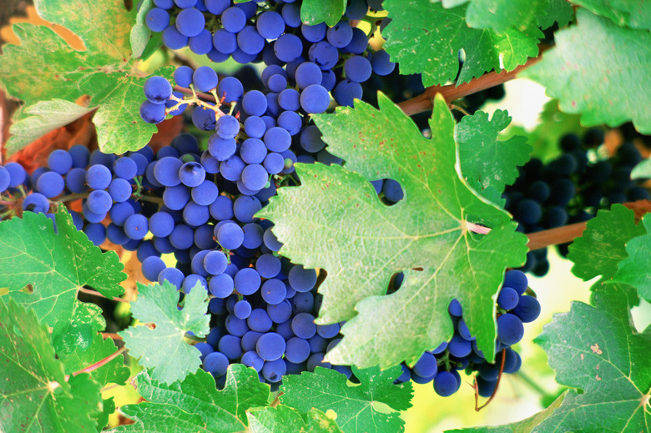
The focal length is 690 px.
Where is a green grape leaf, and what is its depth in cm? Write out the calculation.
Pixel: (395, 236)
Opposite edges: (342, 108), (437, 344)
Span in the image = √((437 − 342)² + (344 − 108)²) = 254 px
Actual span ≈ 11.1 cm
Depth = focal length × actual span / span in the image = 690 × 11.1 / 254 = 30.2 cm
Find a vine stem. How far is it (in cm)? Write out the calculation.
Pixel: (463, 88)
Opposite edges: (401, 108), (548, 47)
Span in the image = √((548 − 401)² + (108 − 47)²) = 159 px
Actual span ≈ 8.2 cm
Depth = focal length × actual span / span in the image = 690 × 8.2 / 159 = 35.6 cm
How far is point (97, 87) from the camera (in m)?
0.357
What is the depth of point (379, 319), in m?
0.297
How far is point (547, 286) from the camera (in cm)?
53.8
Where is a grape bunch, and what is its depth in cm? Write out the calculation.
Pixel: (571, 189)
Opposite edges: (519, 223), (634, 146)
Span in the image = √((634 − 519)² + (223 − 146)²) = 138 px
Actual span ≈ 8.9 cm
Depth = focal length × actual span / span in the image = 690 × 8.9 / 138 = 44.5 cm
